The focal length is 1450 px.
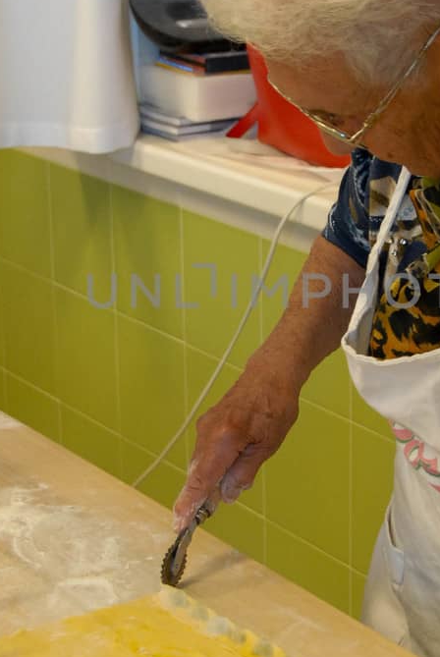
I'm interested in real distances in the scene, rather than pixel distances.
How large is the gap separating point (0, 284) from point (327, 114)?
2.02m

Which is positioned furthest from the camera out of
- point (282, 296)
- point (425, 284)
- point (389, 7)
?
point (282, 296)

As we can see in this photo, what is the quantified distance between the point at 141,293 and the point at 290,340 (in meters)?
1.13

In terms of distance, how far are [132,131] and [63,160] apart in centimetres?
33

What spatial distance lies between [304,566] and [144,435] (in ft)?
1.56

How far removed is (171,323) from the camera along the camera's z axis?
259 centimetres

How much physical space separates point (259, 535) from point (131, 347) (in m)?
0.45

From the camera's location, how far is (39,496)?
1.48 meters

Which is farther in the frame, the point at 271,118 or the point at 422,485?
the point at 271,118

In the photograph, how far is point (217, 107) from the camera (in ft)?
8.07

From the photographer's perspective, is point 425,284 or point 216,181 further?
point 216,181

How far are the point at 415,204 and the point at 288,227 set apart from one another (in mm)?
876

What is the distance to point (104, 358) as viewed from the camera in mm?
2813

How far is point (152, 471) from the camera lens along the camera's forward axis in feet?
8.98

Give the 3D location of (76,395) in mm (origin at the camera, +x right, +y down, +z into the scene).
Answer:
(-288, 133, 2941)

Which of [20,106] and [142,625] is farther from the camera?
[20,106]

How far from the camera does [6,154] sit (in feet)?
9.75

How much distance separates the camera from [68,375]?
116 inches

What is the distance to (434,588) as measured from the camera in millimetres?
1475

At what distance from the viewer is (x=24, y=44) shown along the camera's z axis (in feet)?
8.37

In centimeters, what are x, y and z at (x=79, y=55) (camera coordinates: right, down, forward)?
(-24, -47, 248)

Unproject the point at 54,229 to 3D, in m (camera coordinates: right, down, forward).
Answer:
(-0.33, -0.20, 2.88)

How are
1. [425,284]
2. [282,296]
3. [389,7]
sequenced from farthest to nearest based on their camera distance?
[282,296] > [425,284] > [389,7]
